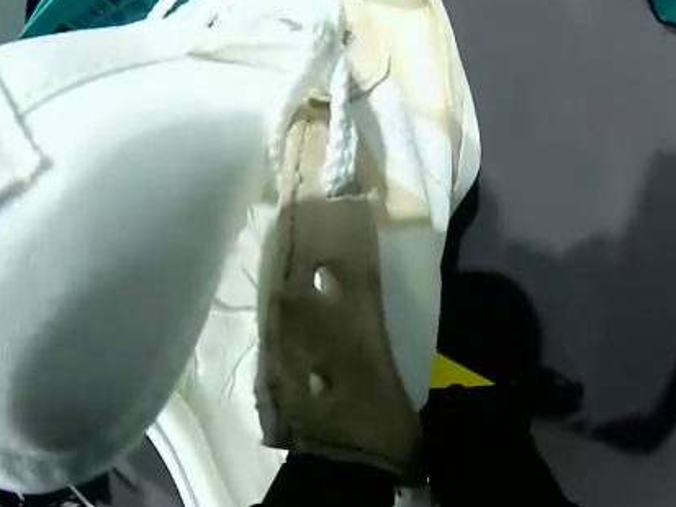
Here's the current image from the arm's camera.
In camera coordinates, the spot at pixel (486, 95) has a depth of 183 mm.
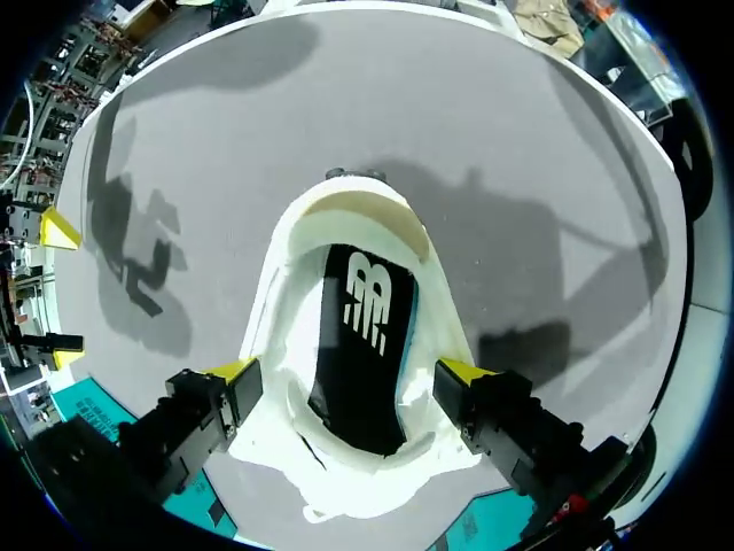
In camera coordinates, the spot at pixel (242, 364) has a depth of 90 mm.
